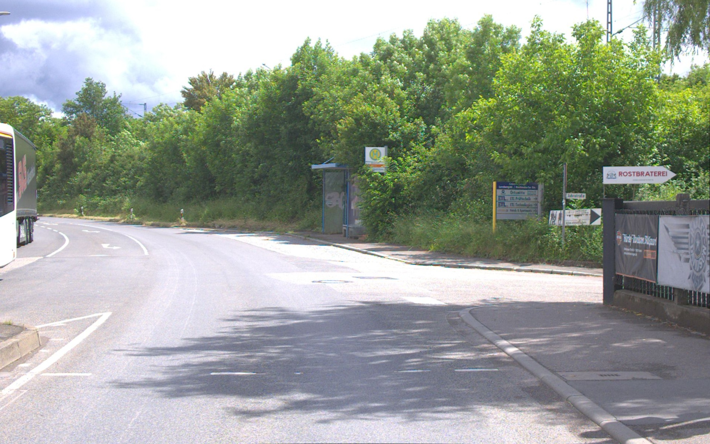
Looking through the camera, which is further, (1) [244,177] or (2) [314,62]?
(1) [244,177]

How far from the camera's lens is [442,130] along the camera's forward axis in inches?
1859

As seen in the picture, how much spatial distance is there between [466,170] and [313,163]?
18.7 metres

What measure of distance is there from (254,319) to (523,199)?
68.3 feet

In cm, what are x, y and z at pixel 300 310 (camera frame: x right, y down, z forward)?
(-72, 126, 1730)

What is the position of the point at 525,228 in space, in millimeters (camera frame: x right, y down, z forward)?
(4824, 312, 35329)

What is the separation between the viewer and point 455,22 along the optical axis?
50.1 meters

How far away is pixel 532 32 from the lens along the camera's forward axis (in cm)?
4194

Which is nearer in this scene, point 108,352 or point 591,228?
point 108,352

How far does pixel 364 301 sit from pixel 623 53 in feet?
60.5

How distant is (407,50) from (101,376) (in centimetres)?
4140

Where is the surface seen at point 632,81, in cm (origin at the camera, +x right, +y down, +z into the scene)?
(792, -382, 3581)

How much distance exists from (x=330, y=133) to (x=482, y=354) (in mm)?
49223

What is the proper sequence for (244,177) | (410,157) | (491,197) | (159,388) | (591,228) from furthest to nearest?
(244,177)
(410,157)
(491,197)
(591,228)
(159,388)

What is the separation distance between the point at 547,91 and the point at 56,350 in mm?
25594

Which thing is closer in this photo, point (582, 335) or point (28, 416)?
point (28, 416)

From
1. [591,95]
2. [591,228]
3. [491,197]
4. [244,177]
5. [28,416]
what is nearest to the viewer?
[28,416]

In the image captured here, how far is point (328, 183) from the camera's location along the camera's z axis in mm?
61946

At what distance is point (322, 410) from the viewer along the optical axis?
9.18 m

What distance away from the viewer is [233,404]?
9.36 m

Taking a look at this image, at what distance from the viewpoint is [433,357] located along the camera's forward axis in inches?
469

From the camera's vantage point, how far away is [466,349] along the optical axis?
12529 mm

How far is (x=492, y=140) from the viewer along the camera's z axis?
124 ft
